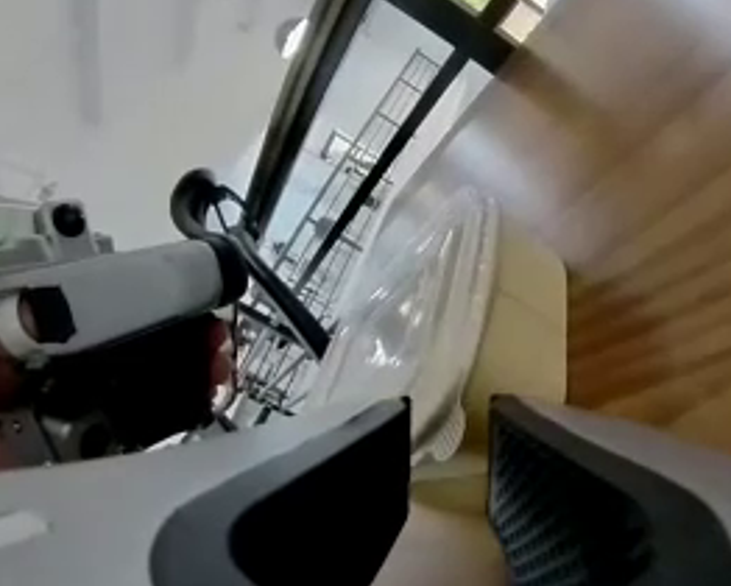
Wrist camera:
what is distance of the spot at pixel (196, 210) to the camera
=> About 92.8 centimetres.
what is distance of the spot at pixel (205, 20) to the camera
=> About 481.7 centimetres.
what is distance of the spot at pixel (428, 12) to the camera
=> About 53.4 centimetres.
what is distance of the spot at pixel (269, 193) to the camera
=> About 104.1 centimetres.
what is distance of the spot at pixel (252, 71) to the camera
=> About 621.2 centimetres.
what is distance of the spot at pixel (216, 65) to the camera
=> About 564.6 centimetres.
